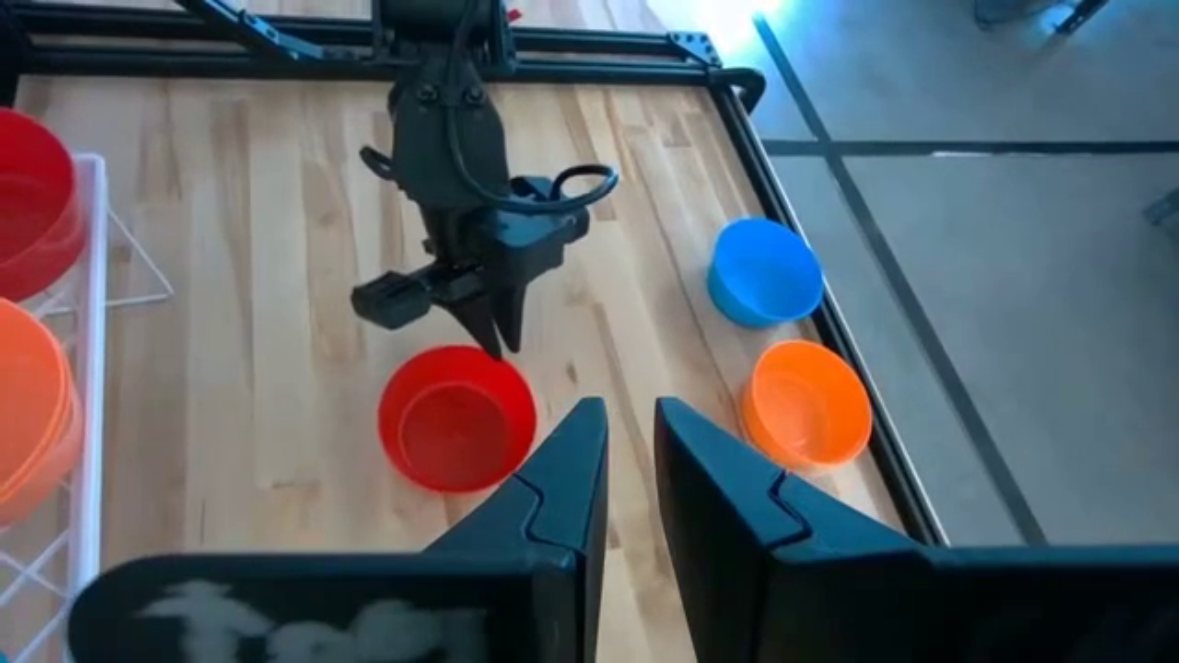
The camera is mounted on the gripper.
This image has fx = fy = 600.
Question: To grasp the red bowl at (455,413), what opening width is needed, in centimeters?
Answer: 11.9 centimeters

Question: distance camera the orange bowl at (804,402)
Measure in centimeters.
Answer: 58.7 centimeters

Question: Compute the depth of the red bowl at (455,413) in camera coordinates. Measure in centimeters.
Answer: 50.0 centimeters

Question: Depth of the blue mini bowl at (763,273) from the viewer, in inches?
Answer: 25.3 inches

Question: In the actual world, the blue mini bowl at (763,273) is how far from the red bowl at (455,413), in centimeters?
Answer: 35.4 centimeters

